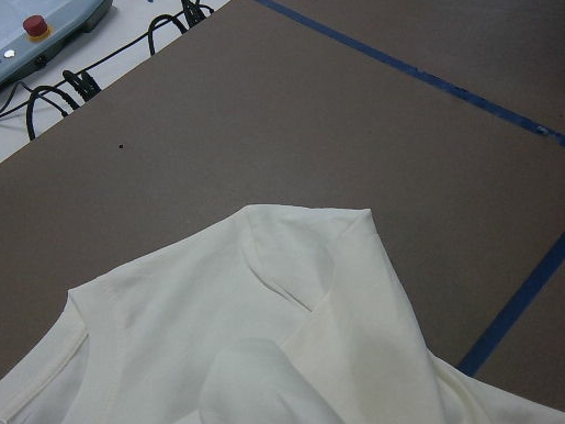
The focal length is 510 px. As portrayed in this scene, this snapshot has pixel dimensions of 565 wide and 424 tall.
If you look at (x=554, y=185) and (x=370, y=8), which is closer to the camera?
(x=554, y=185)

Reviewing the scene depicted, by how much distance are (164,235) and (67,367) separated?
0.110m

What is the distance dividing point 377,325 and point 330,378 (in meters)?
0.042

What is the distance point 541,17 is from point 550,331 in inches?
11.67

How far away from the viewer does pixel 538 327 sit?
29.2 centimetres

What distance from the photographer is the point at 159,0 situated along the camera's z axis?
767 millimetres

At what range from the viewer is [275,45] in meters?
0.489

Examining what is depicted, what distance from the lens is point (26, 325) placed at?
0.356 meters

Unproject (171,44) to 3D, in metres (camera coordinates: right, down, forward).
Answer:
(-0.111, -0.167, 0.518)

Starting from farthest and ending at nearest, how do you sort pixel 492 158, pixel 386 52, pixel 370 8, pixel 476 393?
1. pixel 370 8
2. pixel 386 52
3. pixel 492 158
4. pixel 476 393

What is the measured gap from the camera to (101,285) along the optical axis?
0.363 meters

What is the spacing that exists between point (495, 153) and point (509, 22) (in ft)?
0.508

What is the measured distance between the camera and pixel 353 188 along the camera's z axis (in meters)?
0.377

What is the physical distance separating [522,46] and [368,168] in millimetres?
181

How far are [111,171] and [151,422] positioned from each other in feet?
0.699

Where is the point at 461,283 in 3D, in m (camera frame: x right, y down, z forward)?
(0.112, 0.045, 0.317)

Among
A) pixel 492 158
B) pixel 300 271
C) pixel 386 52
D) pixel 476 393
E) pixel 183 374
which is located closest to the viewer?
pixel 476 393

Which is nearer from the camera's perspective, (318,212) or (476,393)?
(476,393)

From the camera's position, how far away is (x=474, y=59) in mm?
430

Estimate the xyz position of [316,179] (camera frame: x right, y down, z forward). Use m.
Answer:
(0.026, -0.024, 0.387)

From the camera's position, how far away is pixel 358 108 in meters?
0.422

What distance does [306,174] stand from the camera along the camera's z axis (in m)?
0.392

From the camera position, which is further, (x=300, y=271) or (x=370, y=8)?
(x=370, y=8)
